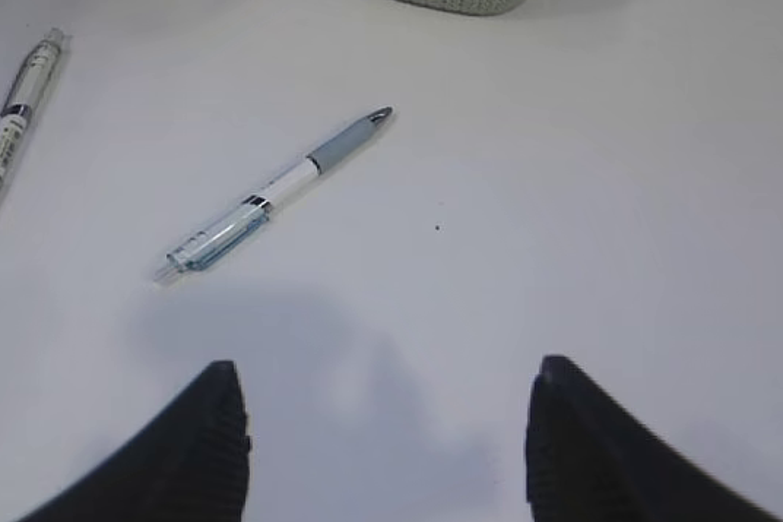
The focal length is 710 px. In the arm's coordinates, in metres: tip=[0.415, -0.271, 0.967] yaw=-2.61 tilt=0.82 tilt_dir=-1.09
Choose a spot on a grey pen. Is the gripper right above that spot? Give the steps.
Grey pen: at (215, 240)
Going straight down, the gripper lands at: (352, 465)
Error right in the picture ≈ -0.064 m
Error up in the picture ≈ 0.100 m
Picture right, in the arm's axes = (cos(yaw), sin(yaw)) = (cos(-2.61), sin(-2.61)) = (-0.862, -0.507)
Picture up, in the arm's axes = (-sin(yaw), cos(yaw)) = (0.507, -0.862)
Move = error right · picture right + error up · picture up = -0.064 · (-0.862, -0.507) + 0.100 · (0.507, -0.862) = (0.106, -0.054) m
Target = tip + move = (0.415, -0.271) + (0.106, -0.054) = (0.521, -0.325) m
Distance to move = √(0.106² + (-0.054)²) = 0.119 m
Lined up (within 0.02 m)? 0.119 ≥ 0.02, so no
